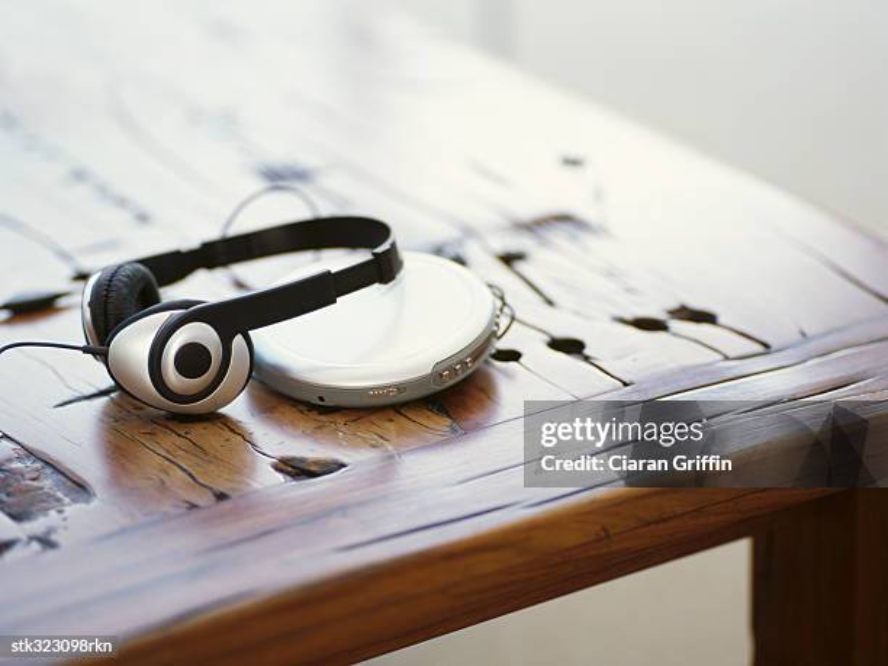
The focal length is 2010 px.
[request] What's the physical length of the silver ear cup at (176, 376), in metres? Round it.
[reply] 0.07m
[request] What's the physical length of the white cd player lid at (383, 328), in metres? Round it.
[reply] 0.13m
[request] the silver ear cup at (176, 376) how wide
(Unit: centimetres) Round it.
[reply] 5cm
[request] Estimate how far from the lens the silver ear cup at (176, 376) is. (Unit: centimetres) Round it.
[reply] 103cm
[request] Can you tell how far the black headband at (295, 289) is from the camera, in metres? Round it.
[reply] 1.05m
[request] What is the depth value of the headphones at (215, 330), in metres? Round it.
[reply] 1.03m
